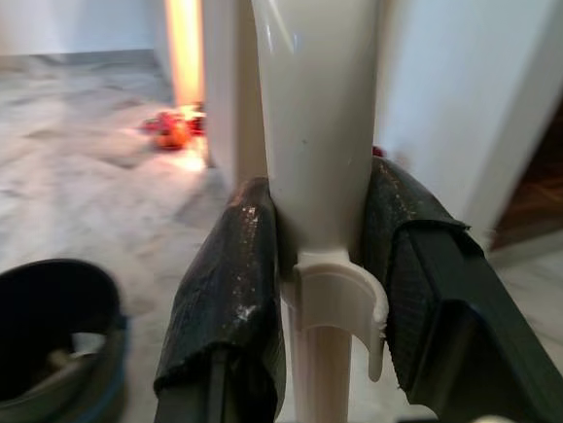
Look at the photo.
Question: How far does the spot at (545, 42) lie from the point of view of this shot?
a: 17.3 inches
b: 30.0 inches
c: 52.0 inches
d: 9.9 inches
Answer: b

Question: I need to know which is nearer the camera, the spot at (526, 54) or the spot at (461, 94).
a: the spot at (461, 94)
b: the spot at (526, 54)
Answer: b

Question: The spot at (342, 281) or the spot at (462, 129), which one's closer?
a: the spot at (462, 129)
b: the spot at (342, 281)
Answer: b

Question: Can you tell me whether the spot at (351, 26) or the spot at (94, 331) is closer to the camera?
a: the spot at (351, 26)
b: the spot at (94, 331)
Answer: a

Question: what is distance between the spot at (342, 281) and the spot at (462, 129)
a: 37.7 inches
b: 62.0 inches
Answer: a

